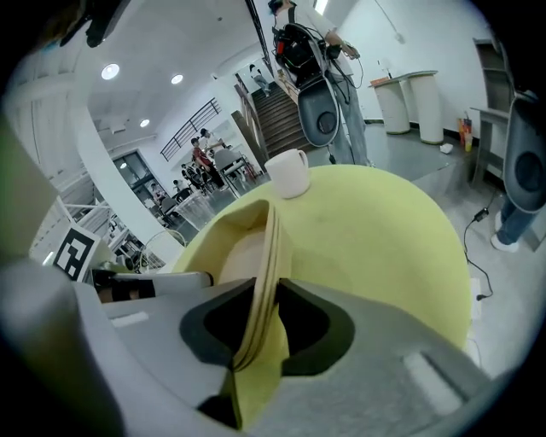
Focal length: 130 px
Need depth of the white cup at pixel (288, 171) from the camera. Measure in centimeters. about 25.9 cm
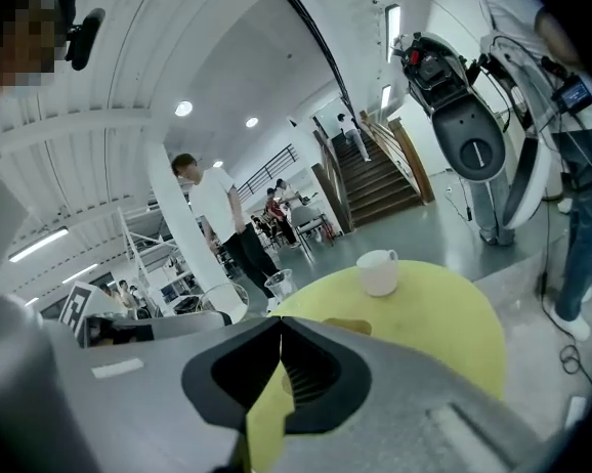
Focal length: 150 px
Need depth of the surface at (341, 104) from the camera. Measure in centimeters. about 496.4 cm
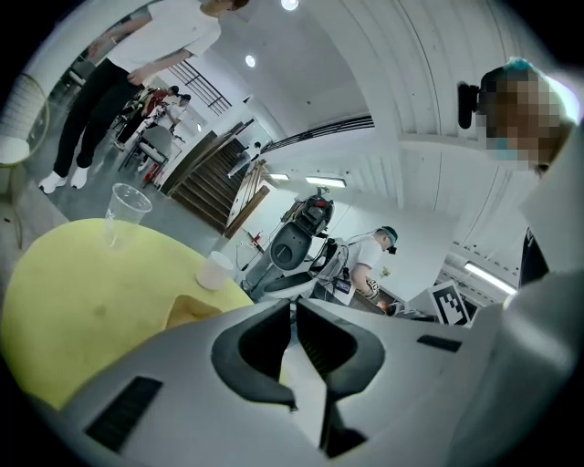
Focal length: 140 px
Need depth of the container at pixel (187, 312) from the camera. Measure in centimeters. about 19.9 cm
